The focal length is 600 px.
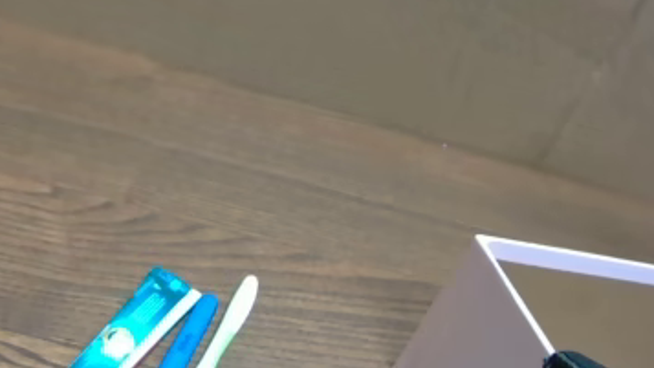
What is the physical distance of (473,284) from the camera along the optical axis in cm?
29.2

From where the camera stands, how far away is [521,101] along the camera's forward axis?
646 mm

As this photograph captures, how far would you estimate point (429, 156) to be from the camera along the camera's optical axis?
62.2 centimetres

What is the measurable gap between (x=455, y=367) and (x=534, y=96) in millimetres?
419

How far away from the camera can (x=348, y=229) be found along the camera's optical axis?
0.453 m

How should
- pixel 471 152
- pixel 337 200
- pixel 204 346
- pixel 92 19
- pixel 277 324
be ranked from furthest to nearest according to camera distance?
pixel 471 152 > pixel 92 19 > pixel 337 200 > pixel 277 324 > pixel 204 346

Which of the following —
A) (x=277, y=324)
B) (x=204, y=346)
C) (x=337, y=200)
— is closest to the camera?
(x=204, y=346)

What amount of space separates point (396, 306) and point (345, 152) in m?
0.198

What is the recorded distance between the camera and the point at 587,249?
0.572 meters

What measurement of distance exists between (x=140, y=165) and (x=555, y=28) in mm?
426

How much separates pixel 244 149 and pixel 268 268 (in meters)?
0.146

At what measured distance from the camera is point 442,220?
1.705ft

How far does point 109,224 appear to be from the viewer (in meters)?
0.359

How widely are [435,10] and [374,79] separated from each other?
89mm

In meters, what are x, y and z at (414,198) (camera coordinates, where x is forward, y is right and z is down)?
(0.534, 0.075, 0.012)

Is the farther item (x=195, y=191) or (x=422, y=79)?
(x=422, y=79)

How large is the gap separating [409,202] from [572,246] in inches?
6.27

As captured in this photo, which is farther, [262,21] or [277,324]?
[262,21]

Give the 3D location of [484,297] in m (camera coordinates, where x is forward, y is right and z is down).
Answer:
(0.284, 0.071, 0.051)

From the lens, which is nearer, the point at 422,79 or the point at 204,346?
the point at 204,346

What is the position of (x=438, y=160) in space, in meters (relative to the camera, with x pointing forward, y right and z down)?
(0.620, 0.111, -0.025)

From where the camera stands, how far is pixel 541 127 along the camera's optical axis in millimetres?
666

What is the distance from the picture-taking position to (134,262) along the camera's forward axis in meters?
0.340
